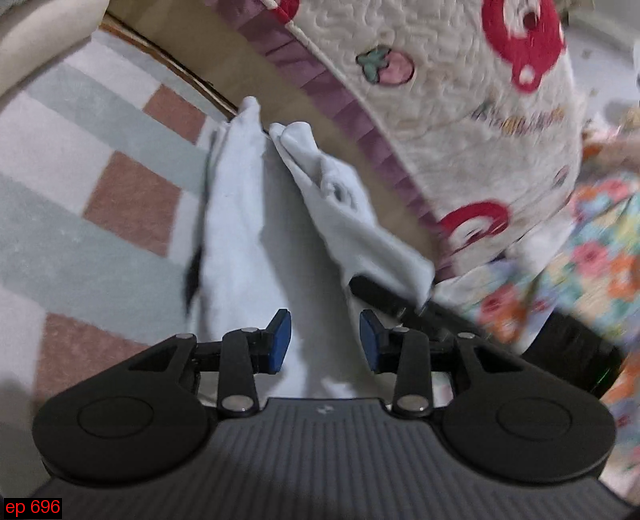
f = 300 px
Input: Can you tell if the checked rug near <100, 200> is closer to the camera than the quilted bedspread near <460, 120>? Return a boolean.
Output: true
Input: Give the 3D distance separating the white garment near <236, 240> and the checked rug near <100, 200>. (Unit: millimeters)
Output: roughly 111 millimeters
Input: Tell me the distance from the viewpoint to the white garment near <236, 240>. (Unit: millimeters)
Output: roughly 229 millimeters
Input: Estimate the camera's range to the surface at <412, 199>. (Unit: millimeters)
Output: roughly 550 millimeters
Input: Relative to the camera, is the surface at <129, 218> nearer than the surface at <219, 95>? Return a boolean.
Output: true
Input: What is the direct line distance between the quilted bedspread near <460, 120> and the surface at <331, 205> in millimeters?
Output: roughly 359 millimeters
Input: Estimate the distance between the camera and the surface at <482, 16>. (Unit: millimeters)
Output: roughly 280 millimeters
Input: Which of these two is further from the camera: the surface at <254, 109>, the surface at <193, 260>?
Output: the surface at <254, 109>
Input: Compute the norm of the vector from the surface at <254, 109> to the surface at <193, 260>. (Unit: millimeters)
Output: roughly 200 millimeters
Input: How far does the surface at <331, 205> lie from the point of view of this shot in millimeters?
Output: roughly 208 millimeters
